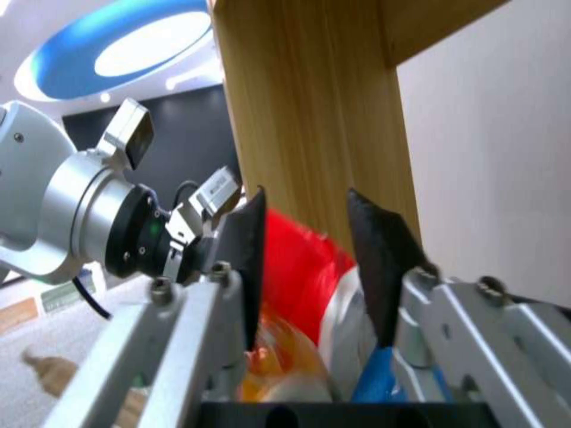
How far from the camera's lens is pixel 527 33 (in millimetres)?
633

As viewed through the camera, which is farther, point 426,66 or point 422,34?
point 426,66

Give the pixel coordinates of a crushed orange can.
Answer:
(279, 363)

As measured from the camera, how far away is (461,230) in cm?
88.0

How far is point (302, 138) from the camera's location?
0.56m

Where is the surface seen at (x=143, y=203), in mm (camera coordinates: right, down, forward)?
(-134, -7, 272)

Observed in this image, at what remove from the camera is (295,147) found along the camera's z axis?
558 millimetres

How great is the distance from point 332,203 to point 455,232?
20.99 inches

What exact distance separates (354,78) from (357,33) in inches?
2.89

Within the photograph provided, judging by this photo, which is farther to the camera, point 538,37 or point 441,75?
point 441,75

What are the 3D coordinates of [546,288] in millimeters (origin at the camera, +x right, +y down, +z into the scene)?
(649, 139, 713)

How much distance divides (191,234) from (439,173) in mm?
855

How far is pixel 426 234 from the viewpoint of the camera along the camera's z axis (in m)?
1.00

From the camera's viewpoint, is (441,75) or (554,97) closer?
(554,97)

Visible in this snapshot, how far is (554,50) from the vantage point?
60.3 cm

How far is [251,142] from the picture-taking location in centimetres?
51.5

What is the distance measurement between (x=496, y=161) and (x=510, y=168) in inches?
1.25

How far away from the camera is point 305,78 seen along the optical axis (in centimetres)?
56.6
